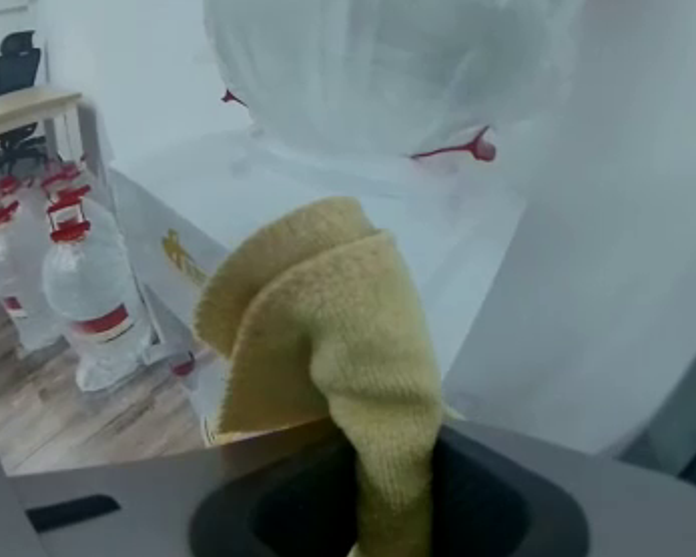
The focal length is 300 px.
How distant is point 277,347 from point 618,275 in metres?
0.366

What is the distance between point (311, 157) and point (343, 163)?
2.1cm

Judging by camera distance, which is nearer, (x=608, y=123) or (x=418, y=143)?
(x=418, y=143)

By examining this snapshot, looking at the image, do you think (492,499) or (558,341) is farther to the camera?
(558,341)

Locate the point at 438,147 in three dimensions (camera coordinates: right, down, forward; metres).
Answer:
(0.055, -0.083, 0.177)

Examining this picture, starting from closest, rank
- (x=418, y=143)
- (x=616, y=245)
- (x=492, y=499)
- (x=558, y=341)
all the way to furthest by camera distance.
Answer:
(x=492, y=499), (x=418, y=143), (x=616, y=245), (x=558, y=341)

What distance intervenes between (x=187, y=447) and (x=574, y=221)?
1.012 m

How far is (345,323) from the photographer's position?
0.083 metres

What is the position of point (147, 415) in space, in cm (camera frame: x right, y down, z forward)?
(-61.3, 40.9, 81.9)

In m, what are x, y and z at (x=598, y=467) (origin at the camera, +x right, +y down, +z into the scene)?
(0.059, 0.048, 0.053)

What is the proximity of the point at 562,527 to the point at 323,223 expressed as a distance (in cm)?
9.5

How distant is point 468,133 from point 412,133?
0.037 metres

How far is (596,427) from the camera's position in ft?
1.165

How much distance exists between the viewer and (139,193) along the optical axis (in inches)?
6.97

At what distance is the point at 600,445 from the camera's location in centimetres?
36.4

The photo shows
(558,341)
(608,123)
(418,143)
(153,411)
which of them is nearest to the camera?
(418,143)

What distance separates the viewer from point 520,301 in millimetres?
347

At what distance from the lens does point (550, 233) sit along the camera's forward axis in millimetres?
290

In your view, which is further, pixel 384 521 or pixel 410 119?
pixel 410 119

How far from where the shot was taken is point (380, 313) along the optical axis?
0.084 meters

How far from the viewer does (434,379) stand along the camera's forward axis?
0.087 meters

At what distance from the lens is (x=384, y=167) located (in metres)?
0.183

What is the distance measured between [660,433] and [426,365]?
54.2 cm
